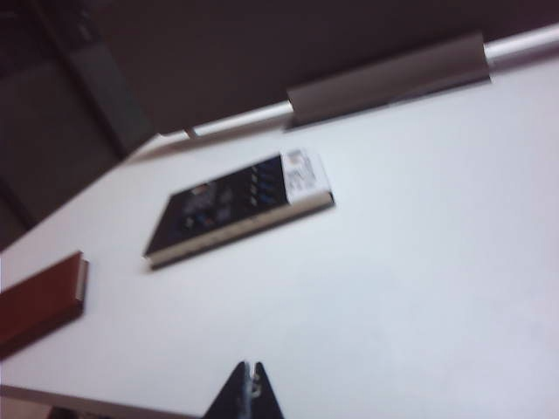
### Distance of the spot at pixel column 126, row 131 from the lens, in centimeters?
about 382.2 centimeters

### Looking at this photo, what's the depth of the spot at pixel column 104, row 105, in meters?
about 3.640 meters

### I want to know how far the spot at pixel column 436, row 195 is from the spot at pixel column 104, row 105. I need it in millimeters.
about 3808 millimeters

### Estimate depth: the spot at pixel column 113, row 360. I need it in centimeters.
about 38.1 centimeters

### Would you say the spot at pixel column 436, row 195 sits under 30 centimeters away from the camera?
no

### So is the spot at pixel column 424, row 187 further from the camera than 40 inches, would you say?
no

